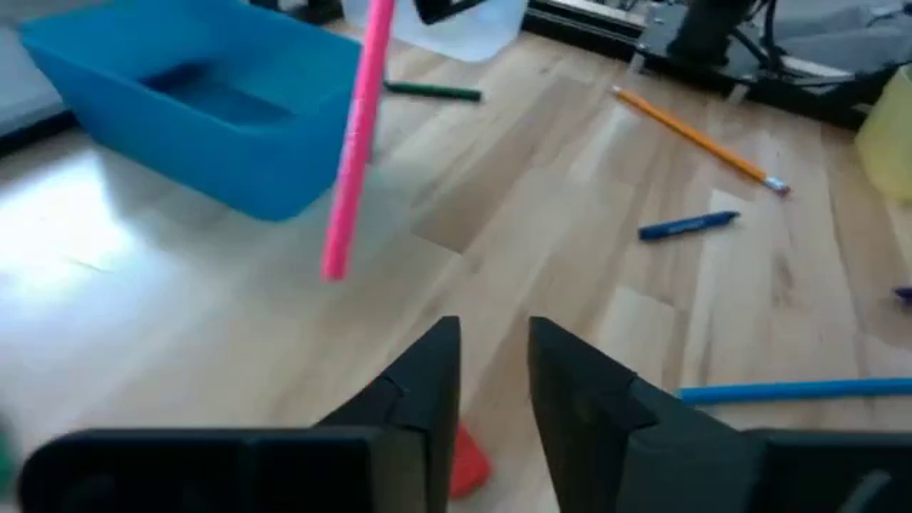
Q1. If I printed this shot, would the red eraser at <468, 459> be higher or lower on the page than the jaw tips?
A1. lower

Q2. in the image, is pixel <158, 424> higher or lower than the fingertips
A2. lower

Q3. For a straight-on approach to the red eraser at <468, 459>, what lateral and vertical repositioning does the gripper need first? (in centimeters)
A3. 0.7 cm to the left, then 8.6 cm down

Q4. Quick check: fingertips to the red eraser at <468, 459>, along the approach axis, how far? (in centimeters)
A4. 5.3 cm

